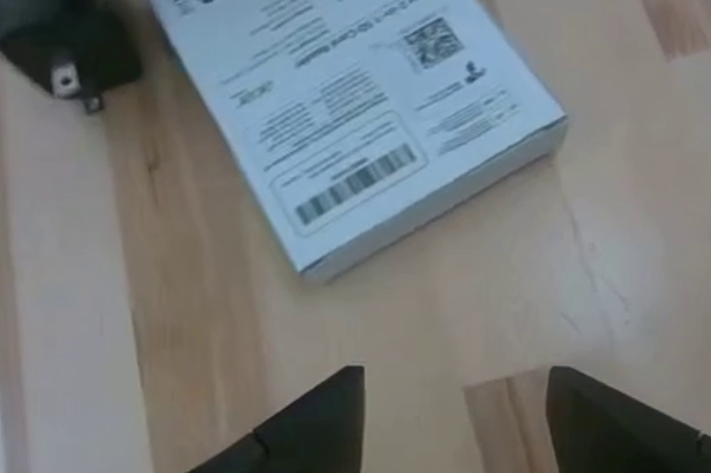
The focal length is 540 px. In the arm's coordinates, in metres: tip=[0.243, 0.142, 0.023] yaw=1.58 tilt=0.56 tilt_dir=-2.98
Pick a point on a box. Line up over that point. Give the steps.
Box: at (363, 106)
Where the gripper would land: (459, 391)
Error right in the picture ≈ -0.025 m
Error up in the picture ≈ 0.078 m
Picture right, in the arm's axes = (cos(yaw), sin(yaw)) = (cos(1.58), sin(1.58)) = (-0.009, 1.000)
Picture up, in the arm's axes = (-sin(yaw), cos(yaw)) = (-1.000, -0.009)
Move = error right × picture right + error up × picture up = -0.025 × (-0.009, 1.000) + 0.078 × (-1.000, -0.009) = (-0.078, -0.026) m
Target = tip + move = (0.243, 0.142) + (-0.078, -0.026) = (0.165, 0.116) m
Length of the move = √((-0.078)² + (-0.026)²) = 0.082 m
Already lined up (within 0.02 m)? 0.082 ≥ 0.02, so no
